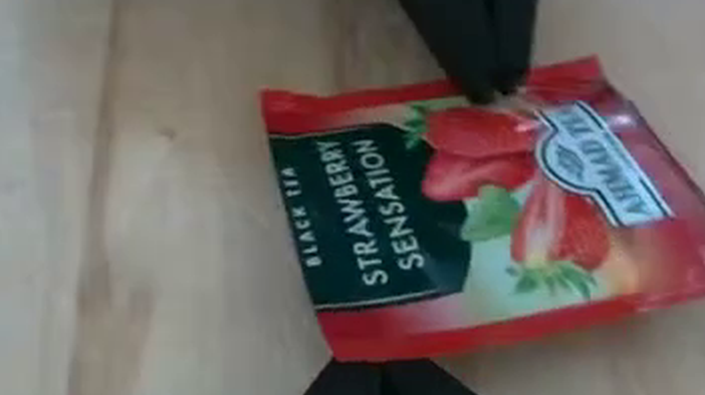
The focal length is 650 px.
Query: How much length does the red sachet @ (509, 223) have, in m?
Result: About 0.071 m
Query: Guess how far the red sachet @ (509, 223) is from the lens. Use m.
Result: About 0.111 m
